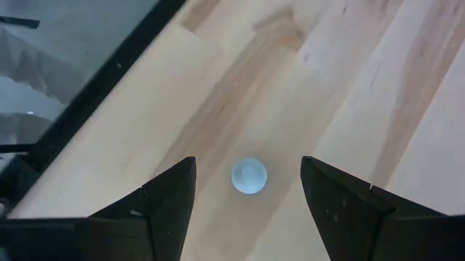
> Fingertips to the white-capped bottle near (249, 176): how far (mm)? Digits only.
4
